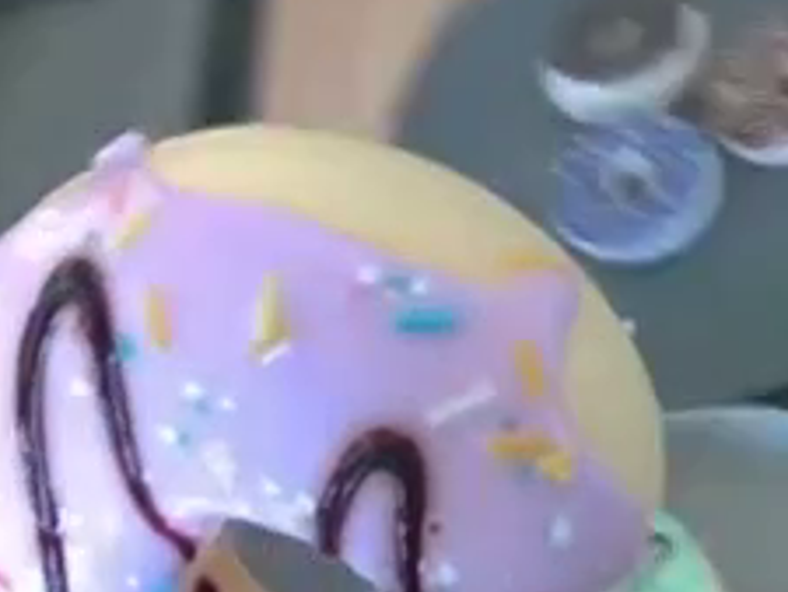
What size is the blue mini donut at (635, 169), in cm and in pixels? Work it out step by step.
Actual size ≈ 5.3 cm
Edge pixels: (555, 190), (723, 190)
Size in the image = 723 − 555 = 168 px
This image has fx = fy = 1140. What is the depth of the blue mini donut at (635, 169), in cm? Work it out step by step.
Depth = focal length × actual size / size in the image = 1140 × 5.3 / 168 = 36.0 cm
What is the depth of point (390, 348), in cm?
9.8
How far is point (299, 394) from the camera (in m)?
0.099
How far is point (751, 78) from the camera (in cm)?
33.8
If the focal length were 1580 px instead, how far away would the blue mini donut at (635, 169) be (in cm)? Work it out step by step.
Depth = focal length × actual size / size in the image = 1580 × 5.3 / 168 = 49.8 cm
